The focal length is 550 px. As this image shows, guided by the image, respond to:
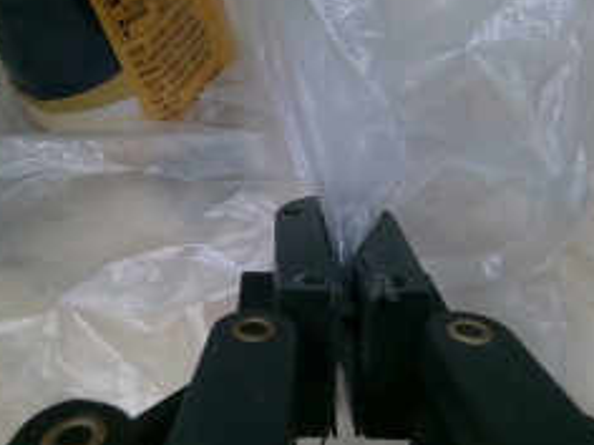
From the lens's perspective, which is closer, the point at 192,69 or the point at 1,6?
the point at 1,6

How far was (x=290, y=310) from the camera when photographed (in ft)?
0.24

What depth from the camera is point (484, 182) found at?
0.375 feet

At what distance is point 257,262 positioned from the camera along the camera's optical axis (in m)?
0.12

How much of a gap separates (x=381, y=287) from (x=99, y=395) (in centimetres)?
6.0

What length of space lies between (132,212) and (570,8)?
4.82 inches

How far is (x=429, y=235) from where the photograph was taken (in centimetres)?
11.3

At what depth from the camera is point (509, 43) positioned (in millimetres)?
138

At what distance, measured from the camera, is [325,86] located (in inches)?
4.06

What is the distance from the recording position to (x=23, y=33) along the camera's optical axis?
106mm

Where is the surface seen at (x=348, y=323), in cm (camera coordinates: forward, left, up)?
(8.3, -0.8, -1.5)

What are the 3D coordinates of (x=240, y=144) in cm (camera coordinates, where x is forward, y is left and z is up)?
(12.4, 1.3, 1.8)

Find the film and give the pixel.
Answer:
(346,212)

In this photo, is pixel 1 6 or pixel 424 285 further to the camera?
pixel 1 6

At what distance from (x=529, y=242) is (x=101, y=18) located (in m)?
0.10

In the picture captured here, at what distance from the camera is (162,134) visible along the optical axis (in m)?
0.12

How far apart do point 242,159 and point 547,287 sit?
0.07 meters

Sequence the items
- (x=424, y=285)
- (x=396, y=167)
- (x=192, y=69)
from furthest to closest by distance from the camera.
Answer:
(x=192, y=69) > (x=396, y=167) > (x=424, y=285)
